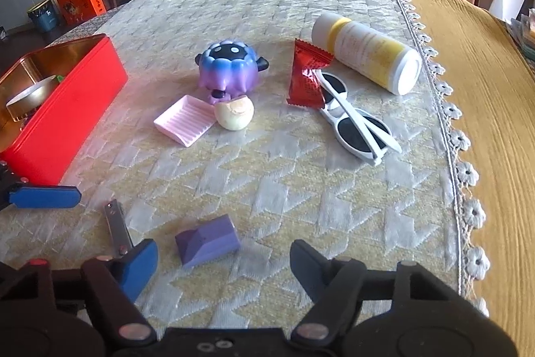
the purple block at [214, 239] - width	0.8 inches
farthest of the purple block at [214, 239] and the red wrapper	the red wrapper
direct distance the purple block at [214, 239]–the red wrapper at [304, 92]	5.3 inches
